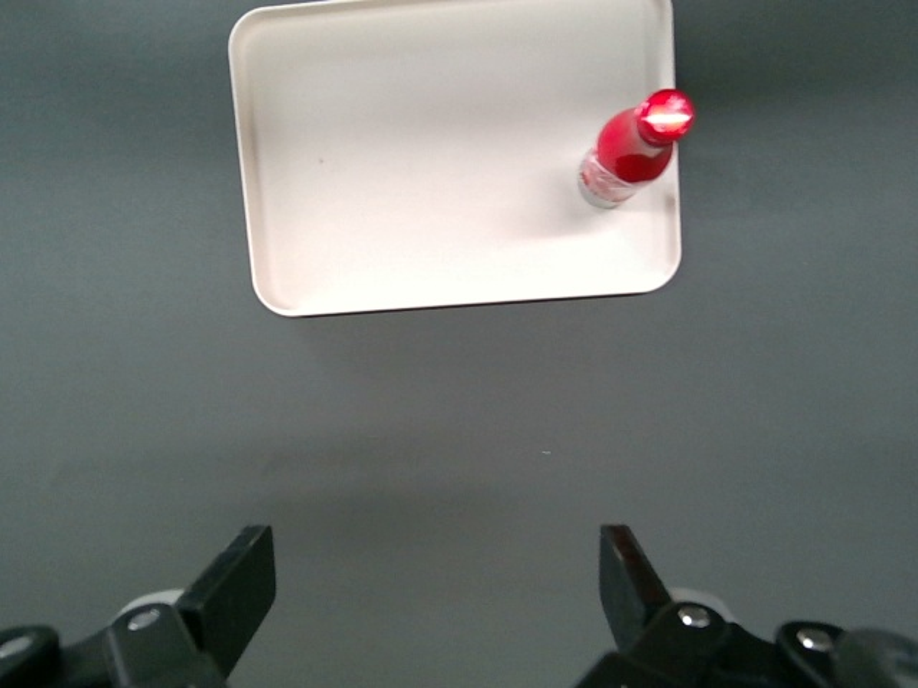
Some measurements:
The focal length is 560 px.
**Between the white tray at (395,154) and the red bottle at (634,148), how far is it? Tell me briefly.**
About 22.7 centimetres, straight-line.

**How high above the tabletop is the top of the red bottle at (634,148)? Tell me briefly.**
Its top is 18.1 centimetres up.

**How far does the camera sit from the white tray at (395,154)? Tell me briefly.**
Somewhere near 48.8 centimetres.

